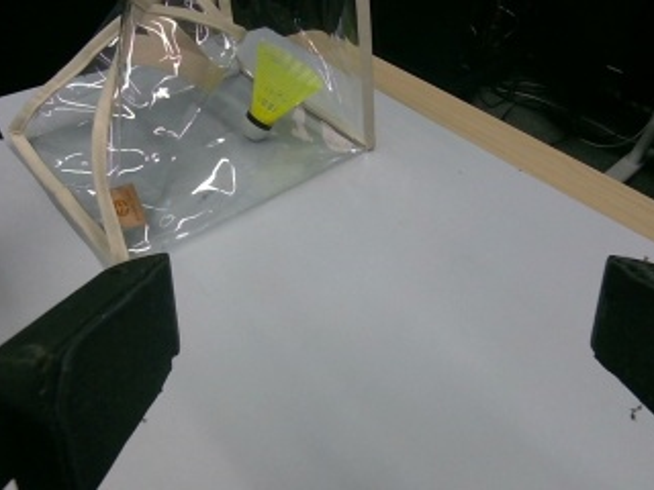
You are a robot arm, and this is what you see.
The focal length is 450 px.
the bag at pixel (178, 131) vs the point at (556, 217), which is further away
bag at pixel (178, 131)
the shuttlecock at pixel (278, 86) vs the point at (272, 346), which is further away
shuttlecock at pixel (278, 86)
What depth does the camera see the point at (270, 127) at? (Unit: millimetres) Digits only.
418
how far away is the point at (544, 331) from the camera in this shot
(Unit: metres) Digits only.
0.292
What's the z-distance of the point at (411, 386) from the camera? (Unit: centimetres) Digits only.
26.3
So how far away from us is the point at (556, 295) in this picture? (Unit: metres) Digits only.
0.314
